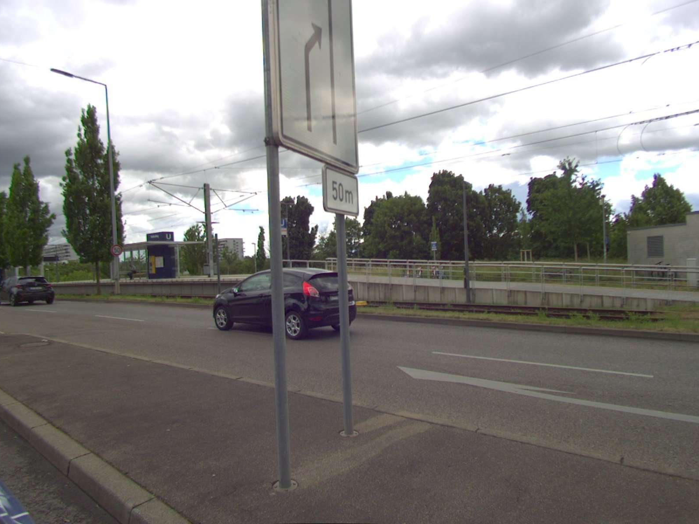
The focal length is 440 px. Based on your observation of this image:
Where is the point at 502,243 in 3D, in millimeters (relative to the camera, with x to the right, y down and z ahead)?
(16471, -1963, 47855)

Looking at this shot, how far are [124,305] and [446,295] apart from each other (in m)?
14.2

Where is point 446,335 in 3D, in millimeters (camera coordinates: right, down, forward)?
(1993, 1479, 9131)

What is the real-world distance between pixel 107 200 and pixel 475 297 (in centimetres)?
2074

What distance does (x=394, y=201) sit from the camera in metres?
43.0

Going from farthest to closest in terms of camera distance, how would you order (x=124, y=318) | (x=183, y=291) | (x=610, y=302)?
(x=183, y=291), (x=610, y=302), (x=124, y=318)

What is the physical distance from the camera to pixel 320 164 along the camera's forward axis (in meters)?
3.07

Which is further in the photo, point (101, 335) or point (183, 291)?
point (183, 291)

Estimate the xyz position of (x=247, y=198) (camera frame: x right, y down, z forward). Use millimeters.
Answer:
(-7744, -4668, 32810)

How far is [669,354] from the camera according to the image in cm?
704

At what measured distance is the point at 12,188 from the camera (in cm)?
3041

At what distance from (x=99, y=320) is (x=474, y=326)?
11.1 meters

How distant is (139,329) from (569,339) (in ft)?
32.6

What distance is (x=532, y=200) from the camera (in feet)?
138

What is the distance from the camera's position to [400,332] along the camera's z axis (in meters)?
9.60

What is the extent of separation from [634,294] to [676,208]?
31608 millimetres

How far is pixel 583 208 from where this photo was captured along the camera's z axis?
97.2 ft

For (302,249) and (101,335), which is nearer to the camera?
(101,335)

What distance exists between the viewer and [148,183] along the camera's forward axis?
1045 inches

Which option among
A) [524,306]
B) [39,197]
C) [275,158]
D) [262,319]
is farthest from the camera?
[39,197]

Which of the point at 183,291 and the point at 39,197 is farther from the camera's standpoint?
the point at 39,197

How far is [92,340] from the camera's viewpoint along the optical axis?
9272 millimetres

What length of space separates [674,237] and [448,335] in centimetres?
2532
